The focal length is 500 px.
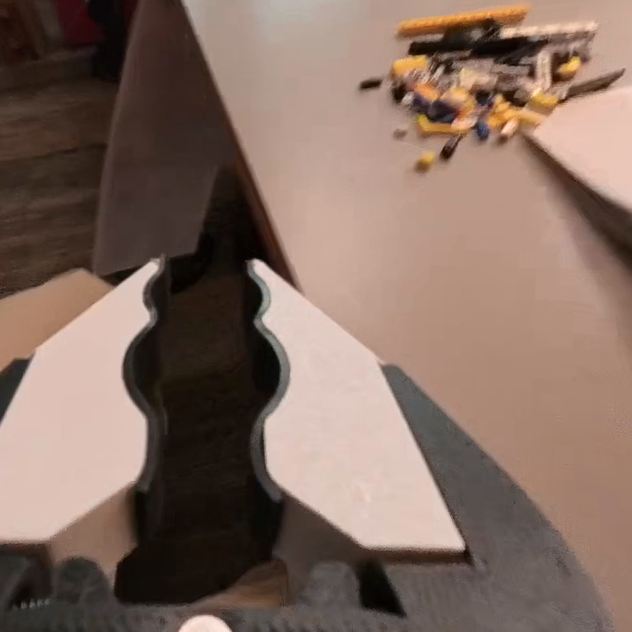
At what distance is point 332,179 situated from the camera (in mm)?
323

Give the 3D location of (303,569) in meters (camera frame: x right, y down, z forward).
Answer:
(-0.003, 0.038, 0.076)

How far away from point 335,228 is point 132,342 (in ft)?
0.719

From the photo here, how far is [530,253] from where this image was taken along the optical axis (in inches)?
11.93

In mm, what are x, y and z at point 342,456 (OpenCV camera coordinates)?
(3, 21, 78)

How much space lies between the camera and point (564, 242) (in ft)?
1.017

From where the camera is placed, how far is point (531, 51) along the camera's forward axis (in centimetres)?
41.8

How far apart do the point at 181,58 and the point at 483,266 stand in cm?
60.7

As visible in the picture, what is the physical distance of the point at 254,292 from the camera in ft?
0.398

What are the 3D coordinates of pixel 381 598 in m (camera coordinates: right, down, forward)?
(0.007, 0.035, 0.066)

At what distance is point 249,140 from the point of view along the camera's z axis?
0.337m

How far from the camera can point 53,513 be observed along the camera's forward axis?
0.061 meters

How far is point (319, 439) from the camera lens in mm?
80

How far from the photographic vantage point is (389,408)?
8.9 cm
